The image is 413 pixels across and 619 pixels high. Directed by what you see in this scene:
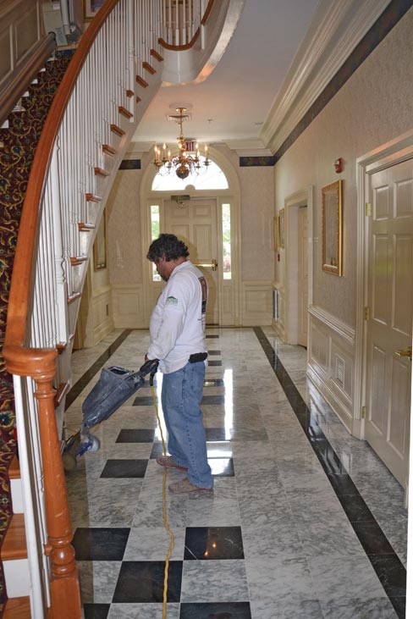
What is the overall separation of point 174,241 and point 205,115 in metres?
4.99

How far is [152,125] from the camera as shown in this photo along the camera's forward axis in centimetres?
837

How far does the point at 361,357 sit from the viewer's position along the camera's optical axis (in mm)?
4387

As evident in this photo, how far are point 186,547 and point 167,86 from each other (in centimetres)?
507

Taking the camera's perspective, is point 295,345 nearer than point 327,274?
No

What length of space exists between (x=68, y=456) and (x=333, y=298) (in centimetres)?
296

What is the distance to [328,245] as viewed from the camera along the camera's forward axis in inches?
217

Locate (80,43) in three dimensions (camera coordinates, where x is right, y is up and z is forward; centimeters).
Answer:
(-75, 158, 323)

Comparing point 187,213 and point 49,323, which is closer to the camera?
point 49,323

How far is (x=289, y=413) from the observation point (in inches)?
202

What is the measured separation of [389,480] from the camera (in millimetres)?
3641

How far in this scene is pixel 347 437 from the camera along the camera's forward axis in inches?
176

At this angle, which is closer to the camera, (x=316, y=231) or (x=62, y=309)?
(x=62, y=309)

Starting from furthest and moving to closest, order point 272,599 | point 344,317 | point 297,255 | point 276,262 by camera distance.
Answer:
point 276,262 > point 297,255 > point 344,317 > point 272,599

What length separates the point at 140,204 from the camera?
1010cm

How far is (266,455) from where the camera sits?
163 inches

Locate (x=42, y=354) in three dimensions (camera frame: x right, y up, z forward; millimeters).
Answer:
(-452, -124, 1498)

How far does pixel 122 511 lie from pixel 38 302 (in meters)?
1.69

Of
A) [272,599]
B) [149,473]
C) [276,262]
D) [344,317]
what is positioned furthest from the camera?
[276,262]

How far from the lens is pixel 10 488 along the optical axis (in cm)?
195

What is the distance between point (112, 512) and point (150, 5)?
183 inches

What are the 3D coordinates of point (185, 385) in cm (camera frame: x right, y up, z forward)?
(-13, -49, 346)

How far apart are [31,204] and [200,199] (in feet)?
27.1
